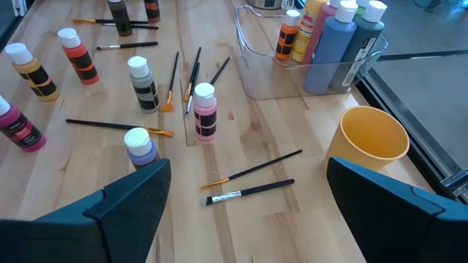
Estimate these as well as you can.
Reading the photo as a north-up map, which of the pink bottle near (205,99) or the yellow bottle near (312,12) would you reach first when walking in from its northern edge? The yellow bottle.
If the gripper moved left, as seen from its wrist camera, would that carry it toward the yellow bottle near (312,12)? No.
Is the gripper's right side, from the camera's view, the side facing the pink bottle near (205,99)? No.
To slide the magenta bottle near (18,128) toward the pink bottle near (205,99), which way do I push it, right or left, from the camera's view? Right.
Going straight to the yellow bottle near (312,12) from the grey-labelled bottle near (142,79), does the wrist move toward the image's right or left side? Right.
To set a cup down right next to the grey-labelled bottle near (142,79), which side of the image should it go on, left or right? Left.
